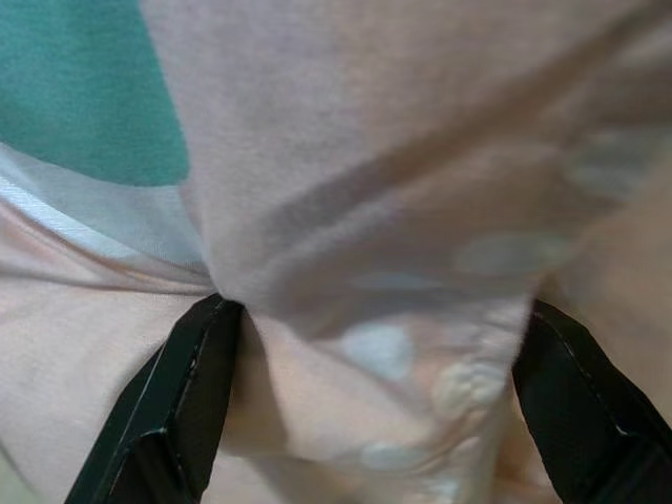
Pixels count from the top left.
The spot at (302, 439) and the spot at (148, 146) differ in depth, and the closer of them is the spot at (148, 146).
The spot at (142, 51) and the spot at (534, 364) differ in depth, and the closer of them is the spot at (142, 51).
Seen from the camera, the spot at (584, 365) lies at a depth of 78 mm.
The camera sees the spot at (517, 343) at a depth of 84 mm.
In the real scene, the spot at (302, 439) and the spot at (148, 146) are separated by 71 mm, point to point.
